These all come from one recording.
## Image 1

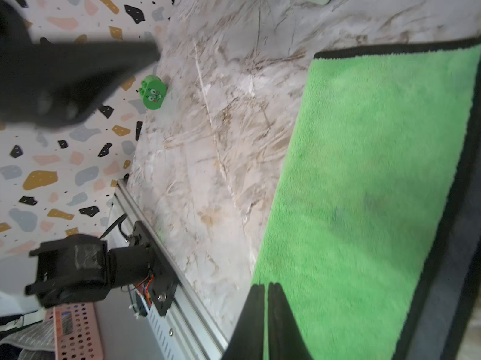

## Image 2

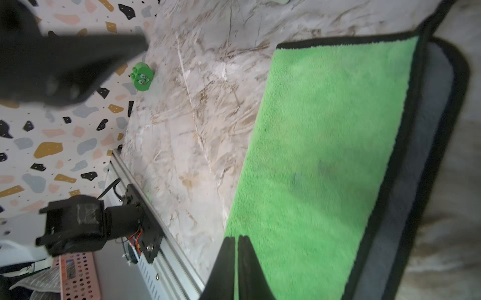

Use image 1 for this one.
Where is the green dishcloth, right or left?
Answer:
right
